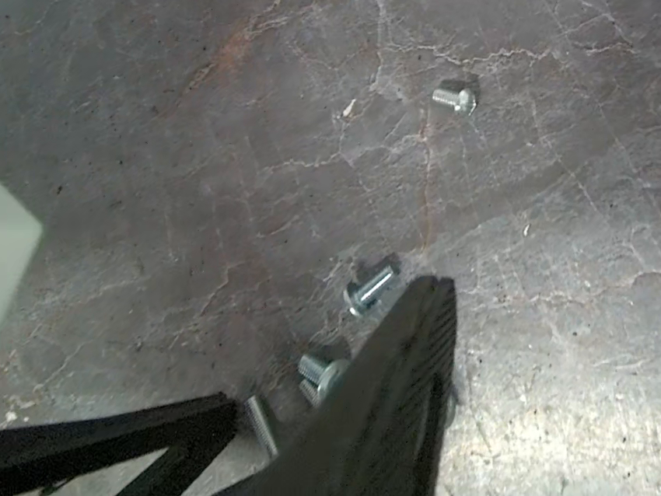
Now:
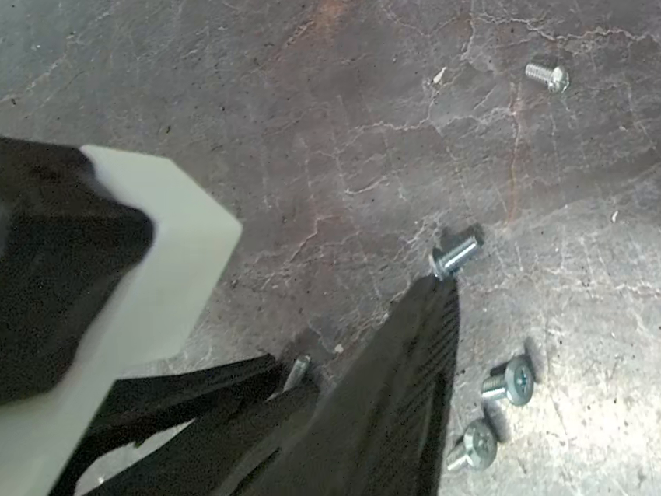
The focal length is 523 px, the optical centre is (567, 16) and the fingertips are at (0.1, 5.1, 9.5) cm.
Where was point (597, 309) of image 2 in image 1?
[514, 323]
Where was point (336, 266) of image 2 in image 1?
[249, 314]
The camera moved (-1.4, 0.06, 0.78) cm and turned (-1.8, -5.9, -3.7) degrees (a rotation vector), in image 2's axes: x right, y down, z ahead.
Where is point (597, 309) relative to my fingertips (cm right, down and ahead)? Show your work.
Same point in image 1: (514, 323)
Lens distortion: small
Corrected for the turn = (514, 323) rotated by (1.8, 5.9, 3.7) degrees = (550, 297)
Shift in x = 550 - 597 = -47 px
Pixels from centre = 550 - 567 = -17 px
Depth = (focal length * move right - pixels from centre * move ahead) / shift = (523 * (-1.4) - (-17) * 0.78) / (-47) = (-732.2 - (-13.26)) / (-47) = -718.94 / (-47) = 15.3 cm
Right of the camera: about 0.9 cm
Down from the camera: about 8.0 cm
From the fingertips = (right, down, depth) - fingertips = (0.9, 8.0, 15.3) - (0.1, 5.1, 9.5) = (0.8, 2.9, 5.8) cm
Would the fingertips close on that exact spot? no
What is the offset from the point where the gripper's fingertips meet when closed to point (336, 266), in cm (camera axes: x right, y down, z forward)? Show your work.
Same point in image 1: (249, 314)
Lens distortion: small
Corrected for the turn = (249, 314) rotated by (1.8, 5.9, 3.7) degrees = (307, 259)
Shift in x = 307 - 336 = -29 px
Pixels from centre = 307 - 567 = -260 px
Depth = (focal length * move right - pixels from centre * move ahead) / shift = (523 * (-1.4) - (-260) * 0.78) / (-29) = (-732.2 - (-202.8)) / (-29) = -529.4 / (-29) = 18.3 cm
Right of the camera: about -8.1 cm
Down from the camera: about 8.1 cm
From the fingertips = (right, down, depth) - fingertips = (-8.1, 8.1, 18.3) - (0.1, 5.1, 9.5) = (-8.2, 3.0, 8.8) cm
Would the fingertips close on that exact spot? no
